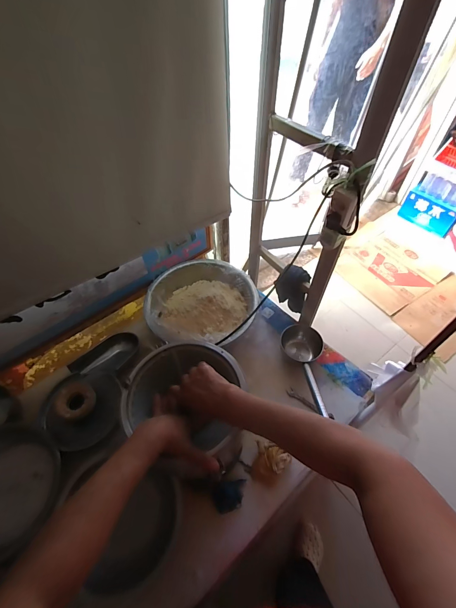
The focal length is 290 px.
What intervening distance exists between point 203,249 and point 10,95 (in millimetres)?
746

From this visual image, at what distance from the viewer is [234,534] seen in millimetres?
768

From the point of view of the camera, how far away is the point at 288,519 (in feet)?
3.876

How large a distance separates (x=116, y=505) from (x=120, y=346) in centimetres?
78.0

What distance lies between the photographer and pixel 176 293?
3.933 ft

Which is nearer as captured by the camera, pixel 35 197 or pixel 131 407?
pixel 131 407

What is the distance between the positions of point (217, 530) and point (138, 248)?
2.837ft

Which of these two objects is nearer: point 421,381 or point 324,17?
point 421,381

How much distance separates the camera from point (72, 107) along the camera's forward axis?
2.277 ft

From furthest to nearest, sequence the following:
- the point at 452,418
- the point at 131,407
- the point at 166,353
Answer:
1. the point at 452,418
2. the point at 166,353
3. the point at 131,407

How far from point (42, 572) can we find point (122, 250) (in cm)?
84.0

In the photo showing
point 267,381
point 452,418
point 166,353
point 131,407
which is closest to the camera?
point 131,407

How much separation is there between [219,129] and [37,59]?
0.429 meters

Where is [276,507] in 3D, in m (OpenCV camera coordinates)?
(0.133, 0.562, 0.805)

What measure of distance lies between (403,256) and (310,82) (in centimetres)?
134.0

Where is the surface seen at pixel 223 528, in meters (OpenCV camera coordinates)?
(-0.011, 0.591, 0.770)

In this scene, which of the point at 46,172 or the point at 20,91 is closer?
the point at 20,91

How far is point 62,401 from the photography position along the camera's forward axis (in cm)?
82.9

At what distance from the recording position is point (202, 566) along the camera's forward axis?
28.69 inches

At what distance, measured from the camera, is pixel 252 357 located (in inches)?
42.06

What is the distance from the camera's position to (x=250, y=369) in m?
1.065

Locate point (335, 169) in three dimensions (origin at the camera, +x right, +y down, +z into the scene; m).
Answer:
(0.253, -0.317, 0.688)

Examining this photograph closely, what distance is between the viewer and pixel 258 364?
1.070 m
